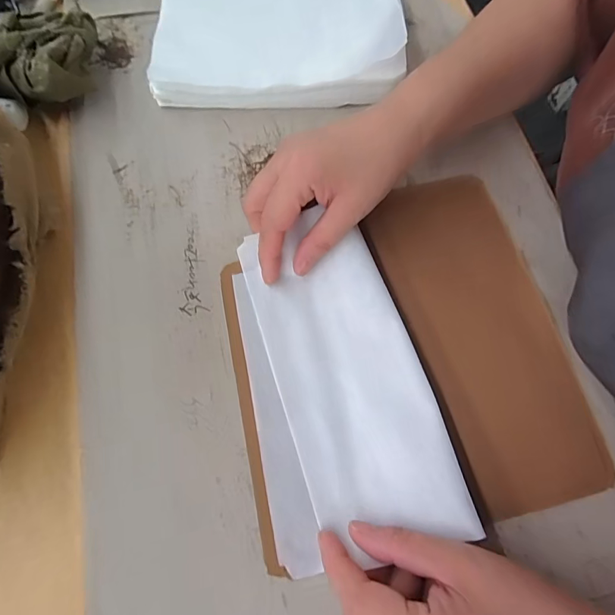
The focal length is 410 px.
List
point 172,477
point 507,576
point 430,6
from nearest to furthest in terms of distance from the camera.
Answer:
point 507,576, point 172,477, point 430,6

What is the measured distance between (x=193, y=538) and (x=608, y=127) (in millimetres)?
339

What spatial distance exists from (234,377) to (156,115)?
9.49 inches

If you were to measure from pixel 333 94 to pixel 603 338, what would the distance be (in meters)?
0.269

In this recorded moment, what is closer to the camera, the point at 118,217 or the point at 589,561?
the point at 589,561

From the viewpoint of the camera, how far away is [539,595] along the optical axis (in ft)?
0.628

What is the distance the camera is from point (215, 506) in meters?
0.251

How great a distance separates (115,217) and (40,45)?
0.145m

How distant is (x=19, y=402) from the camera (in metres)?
0.261

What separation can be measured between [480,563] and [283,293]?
0.631 feet

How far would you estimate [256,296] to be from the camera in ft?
0.965

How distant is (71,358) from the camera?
0.270 meters

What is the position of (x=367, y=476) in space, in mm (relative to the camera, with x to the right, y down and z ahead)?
(36, 102, 248)

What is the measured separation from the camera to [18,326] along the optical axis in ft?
0.848

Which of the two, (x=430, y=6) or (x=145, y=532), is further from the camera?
(x=430, y=6)

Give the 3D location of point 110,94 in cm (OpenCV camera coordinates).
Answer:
(-17.3, -18.7, 36.0)

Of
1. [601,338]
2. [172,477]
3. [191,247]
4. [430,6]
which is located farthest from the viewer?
[430,6]

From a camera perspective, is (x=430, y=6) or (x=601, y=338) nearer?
(x=601, y=338)

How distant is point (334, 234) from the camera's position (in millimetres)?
275

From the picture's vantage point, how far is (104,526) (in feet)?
0.818

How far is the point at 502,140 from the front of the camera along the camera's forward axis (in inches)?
13.40

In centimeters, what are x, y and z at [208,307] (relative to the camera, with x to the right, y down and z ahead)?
(-7.1, 0.0, 29.2)

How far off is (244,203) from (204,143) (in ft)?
0.322
